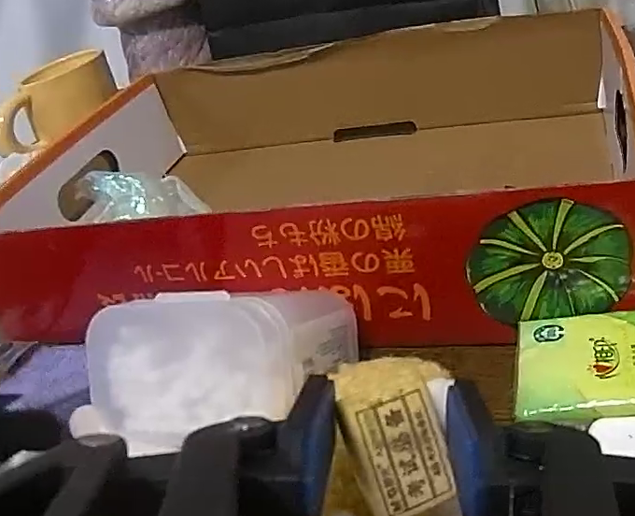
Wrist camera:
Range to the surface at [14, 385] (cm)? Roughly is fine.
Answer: The depth of the surface at [14, 385] is 32 cm.
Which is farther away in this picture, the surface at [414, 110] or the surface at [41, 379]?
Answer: Out of the surface at [414, 110] and the surface at [41, 379], the one further from the camera is the surface at [414, 110].
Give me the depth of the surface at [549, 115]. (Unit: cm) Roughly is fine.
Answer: The distance between the lens and the surface at [549, 115] is 43 cm.
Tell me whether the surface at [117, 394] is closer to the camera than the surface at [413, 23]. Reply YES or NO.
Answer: YES
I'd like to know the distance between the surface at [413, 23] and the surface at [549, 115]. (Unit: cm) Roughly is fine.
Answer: The vector from the surface at [413, 23] to the surface at [549, 115] has a length of 17 cm.
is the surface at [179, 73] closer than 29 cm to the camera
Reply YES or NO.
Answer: NO
